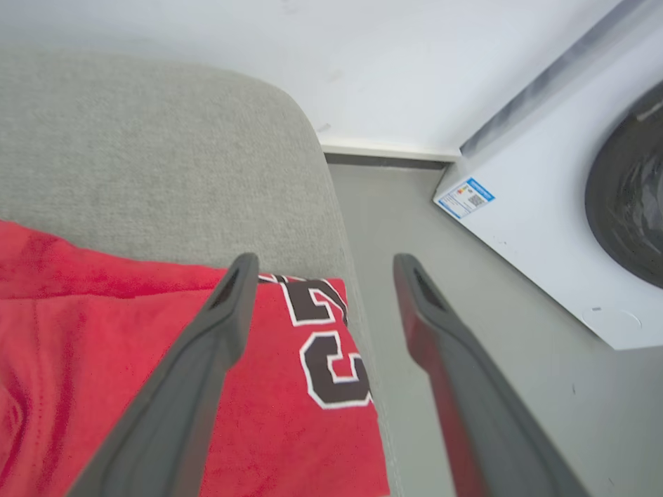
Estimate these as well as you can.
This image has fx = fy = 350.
| shirt pixel | (48, 345) |
